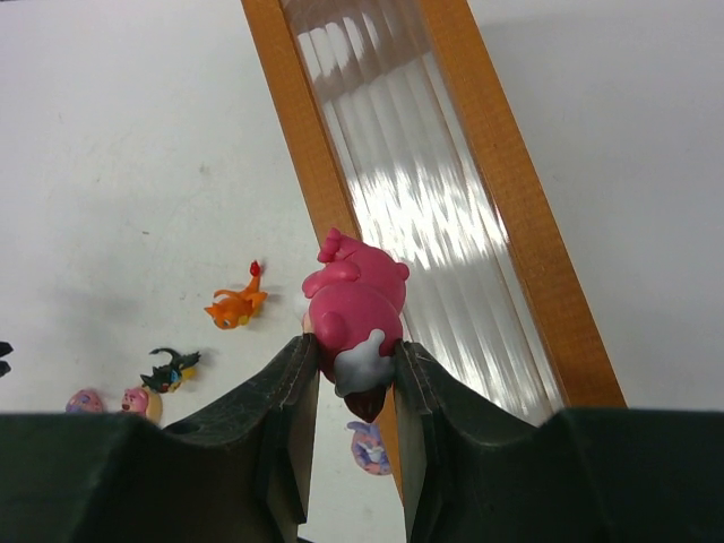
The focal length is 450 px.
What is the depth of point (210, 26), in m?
0.603
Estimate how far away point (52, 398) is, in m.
0.689
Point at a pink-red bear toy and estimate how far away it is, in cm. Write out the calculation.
Pixel: (355, 294)
Edges: (305, 315), (402, 336)
Size in pixels = √((402 − 305)² + (336 − 315)²) = 99 px
True size ≈ 3.2 cm
Distance from the camera = focal length × true size ÷ size in pixels = 450 × 3.2 ÷ 99 = 14.5 cm
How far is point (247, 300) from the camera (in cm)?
53.9
